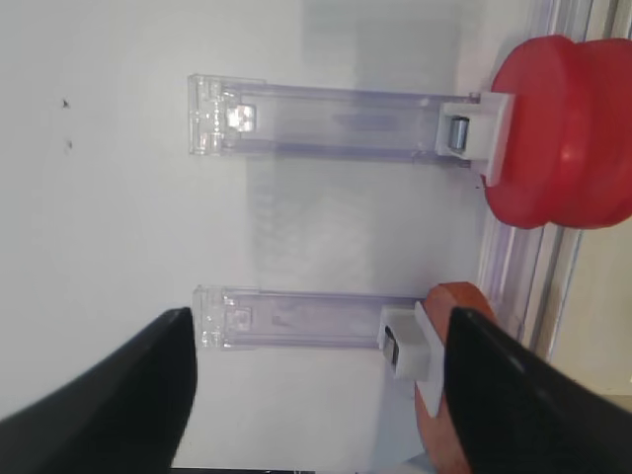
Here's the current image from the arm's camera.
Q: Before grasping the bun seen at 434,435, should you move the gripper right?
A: Yes.
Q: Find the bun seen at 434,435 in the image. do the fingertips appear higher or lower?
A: Higher.
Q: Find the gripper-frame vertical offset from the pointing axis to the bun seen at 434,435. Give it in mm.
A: 114 mm down.
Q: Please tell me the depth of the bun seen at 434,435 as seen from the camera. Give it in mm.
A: 234 mm.
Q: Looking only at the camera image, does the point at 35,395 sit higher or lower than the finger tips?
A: Lower.
